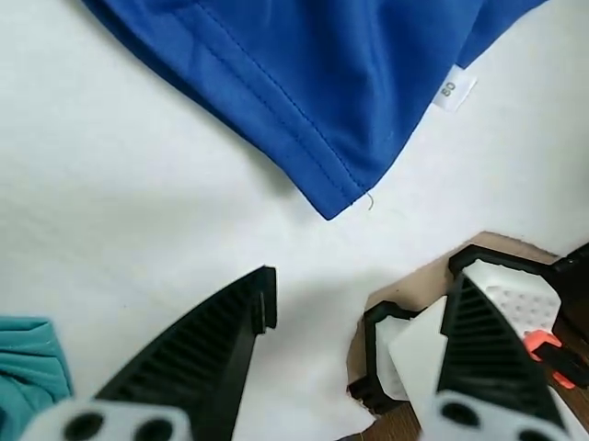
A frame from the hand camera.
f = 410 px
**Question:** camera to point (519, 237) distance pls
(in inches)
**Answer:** 8.4 in

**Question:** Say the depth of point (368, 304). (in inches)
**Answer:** 8.8 in

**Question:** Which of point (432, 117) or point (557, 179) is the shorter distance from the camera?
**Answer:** point (432, 117)

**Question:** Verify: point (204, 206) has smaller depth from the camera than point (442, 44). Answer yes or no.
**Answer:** no

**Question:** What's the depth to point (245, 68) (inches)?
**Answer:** 5.3 in

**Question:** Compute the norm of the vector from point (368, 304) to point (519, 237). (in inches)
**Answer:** 3.3 in

